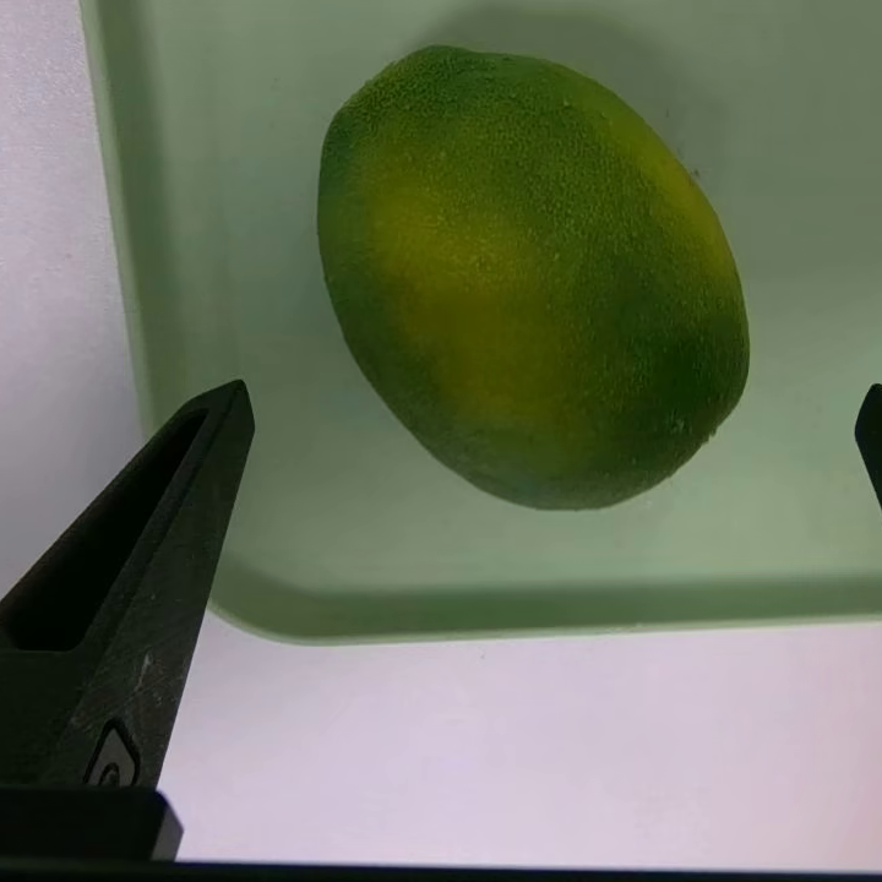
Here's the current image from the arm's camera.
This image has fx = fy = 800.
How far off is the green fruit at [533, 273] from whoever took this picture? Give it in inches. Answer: About 4.5in from the camera.
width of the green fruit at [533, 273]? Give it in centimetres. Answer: 7.9cm
